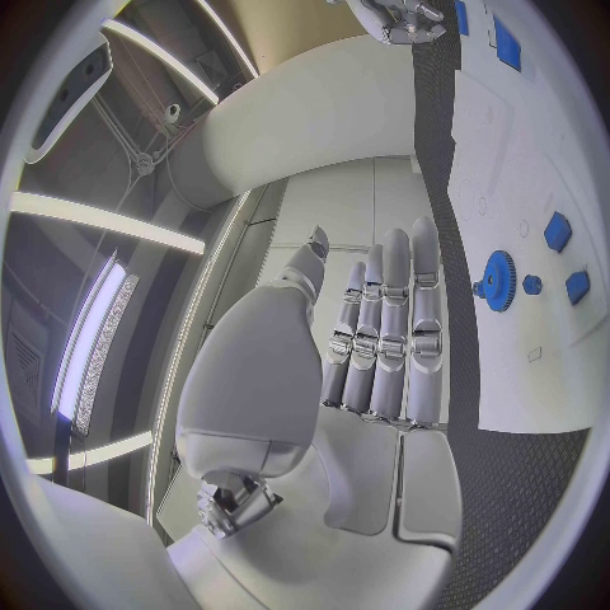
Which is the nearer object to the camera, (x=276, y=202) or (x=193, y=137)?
(x=193, y=137)

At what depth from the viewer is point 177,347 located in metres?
1.119

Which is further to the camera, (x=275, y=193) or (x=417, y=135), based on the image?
(x=275, y=193)

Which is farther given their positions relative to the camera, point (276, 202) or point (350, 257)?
point (276, 202)

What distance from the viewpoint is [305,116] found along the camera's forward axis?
92.2 centimetres

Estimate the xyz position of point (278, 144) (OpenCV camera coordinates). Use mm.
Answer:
(-226, -1014, 1107)

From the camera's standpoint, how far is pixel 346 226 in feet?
3.722

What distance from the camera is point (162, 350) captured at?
1.077 meters

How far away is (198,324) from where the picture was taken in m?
1.393

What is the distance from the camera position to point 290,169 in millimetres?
1291

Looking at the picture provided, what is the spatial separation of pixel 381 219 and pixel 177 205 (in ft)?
6.145

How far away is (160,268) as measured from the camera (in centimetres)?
120.1

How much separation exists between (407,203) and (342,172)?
0.625 m

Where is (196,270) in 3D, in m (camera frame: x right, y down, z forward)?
(-0.964, -0.255, 1.295)

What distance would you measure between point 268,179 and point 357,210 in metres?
0.835

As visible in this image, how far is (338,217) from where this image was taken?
3.876 ft

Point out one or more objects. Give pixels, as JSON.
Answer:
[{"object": "gear", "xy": [496, 278]}]

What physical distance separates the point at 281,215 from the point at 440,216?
127.5 cm
